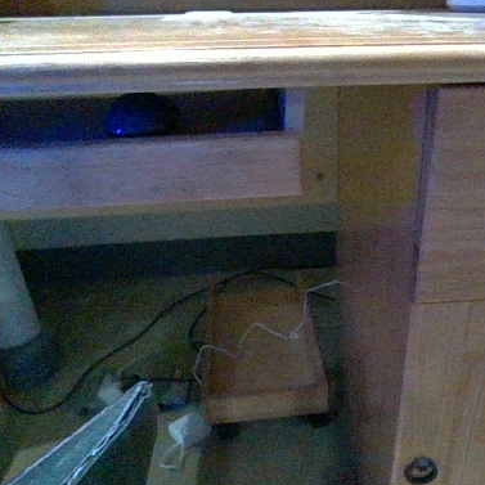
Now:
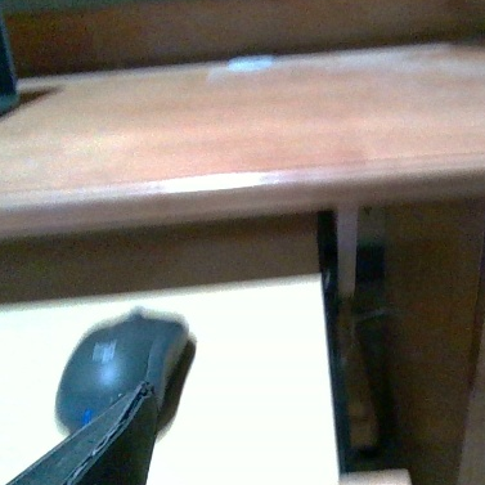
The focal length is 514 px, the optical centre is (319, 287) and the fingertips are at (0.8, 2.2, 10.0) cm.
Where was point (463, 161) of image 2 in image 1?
[401, 48]
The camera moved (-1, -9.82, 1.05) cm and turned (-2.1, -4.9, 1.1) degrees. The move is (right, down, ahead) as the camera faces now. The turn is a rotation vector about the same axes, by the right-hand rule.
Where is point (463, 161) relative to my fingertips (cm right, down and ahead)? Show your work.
In image 1: (401, 48)
Lens distortion: small
With the camera's turn undone = (401, 48) rotated by (2.1, 4.9, -1.1) degrees = (444, 18)
Disparity in y = 18 − 161 = -143 px
Pixels from centre = 18 − 287 = -269 px
Depth = (focal length × move down − pixels from centre × move ahead) / disparity = (514 × (-9.82) − (-269) × 1.05) / (-143) = (-5047.48 − (-282.45)) / (-143) = -4765.03 / (-143) = 33.3 cm
Right of the camera = (x − centre x) × depth / focal length = (463 − 319) × 33.3 / 514 = 9.3 cm
Down from the camera = (y − centre y) × depth / focal length = (161 − 287) × 33.3 / 514 = -8.2 cm
Offset = (right, down, depth) − fingertips = (9.3, -8.2, 33.3) − (0.8, 2.2, 10.0) = (8.5, -10.4, 23.3) cm
Is that point where the fingertips would close? no
